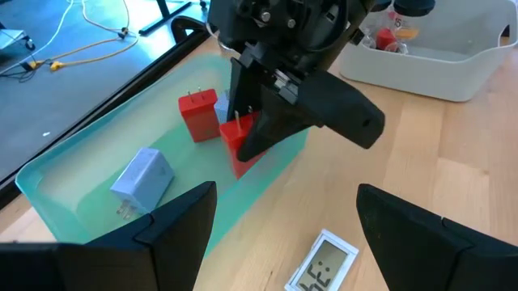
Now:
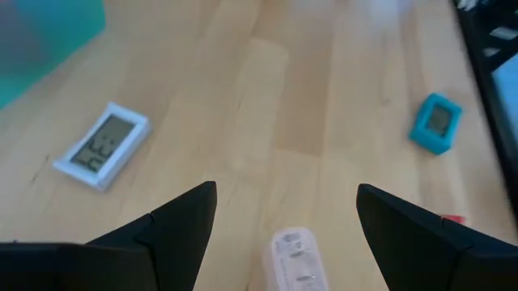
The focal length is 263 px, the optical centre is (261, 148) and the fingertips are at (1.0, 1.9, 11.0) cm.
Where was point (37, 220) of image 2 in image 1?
out of view
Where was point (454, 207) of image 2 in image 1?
out of view
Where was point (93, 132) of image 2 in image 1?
[311, 258]
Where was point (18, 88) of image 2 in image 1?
[241, 209]
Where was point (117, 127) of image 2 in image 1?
[331, 254]
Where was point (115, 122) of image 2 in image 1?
[329, 248]
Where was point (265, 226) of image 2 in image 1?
out of view
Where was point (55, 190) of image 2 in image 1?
out of view
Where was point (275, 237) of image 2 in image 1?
out of view
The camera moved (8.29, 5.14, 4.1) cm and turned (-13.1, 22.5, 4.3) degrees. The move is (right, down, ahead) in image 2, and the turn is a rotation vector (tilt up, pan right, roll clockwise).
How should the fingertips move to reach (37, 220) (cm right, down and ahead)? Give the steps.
Match in image 1: out of view, so can't triangulate
Depth ~ 17.4 cm
Right of the camera ~ -15.0 cm
Down from the camera ~ 4.9 cm
From the fingertips = (right, down, depth) - fingertips = (-15.0, 4.9, 17.4) - (1.0, 1.9, 11.0) = (-16.0, 3.0, 6.4) cm
Would closing now pinch that exact spot? no
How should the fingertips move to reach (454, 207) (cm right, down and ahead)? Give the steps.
Match in image 1: out of view, so can't triangulate
Depth ~ 23.4 cm
Right of the camera ~ 17.4 cm
Down from the camera ~ 5.4 cm
From the fingertips = (right, down, depth) - fingertips = (17.4, 5.4, 23.4) - (1.0, 1.9, 11.0) = (16.4, 3.5, 12.4) cm
Would closing now pinch that exact spot? no
